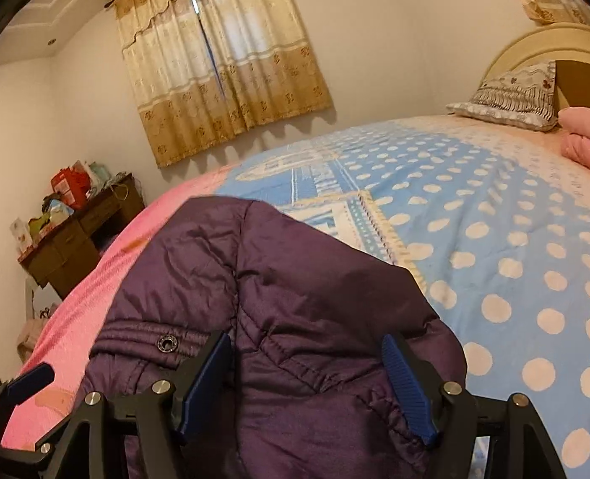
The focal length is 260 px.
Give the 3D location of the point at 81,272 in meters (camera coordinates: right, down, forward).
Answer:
(-1.231, 0.147, 1.114)

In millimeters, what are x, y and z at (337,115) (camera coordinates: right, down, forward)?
(275, -845, 1605)

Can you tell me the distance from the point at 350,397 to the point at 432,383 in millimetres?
44

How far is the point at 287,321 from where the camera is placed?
12.7 cm

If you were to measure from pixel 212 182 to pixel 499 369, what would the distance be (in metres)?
0.909

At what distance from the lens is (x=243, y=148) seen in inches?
68.61

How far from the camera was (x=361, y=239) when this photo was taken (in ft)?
0.953

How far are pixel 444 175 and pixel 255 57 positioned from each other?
5.199 feet

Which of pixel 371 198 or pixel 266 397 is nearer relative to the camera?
pixel 266 397

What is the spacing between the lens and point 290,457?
0.079m

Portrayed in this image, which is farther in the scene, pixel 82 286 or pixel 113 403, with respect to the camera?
pixel 82 286

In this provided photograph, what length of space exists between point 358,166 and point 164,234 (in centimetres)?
44.6

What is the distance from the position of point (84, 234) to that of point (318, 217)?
1.546 metres

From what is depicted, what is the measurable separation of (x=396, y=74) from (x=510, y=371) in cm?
188.5

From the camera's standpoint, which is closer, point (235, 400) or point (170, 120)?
point (235, 400)

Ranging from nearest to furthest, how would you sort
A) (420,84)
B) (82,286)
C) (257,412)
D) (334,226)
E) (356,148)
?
(257,412) → (334,226) → (82,286) → (356,148) → (420,84)

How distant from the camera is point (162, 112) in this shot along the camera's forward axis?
5.020 ft

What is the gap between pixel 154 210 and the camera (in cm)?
78.9

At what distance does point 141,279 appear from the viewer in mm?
163

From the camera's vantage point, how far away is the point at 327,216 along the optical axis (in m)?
0.367

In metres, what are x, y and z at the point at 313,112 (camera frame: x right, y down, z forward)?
(0.118, -0.859, 1.605)

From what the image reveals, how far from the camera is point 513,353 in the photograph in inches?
4.57

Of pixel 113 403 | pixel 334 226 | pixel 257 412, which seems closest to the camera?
pixel 113 403
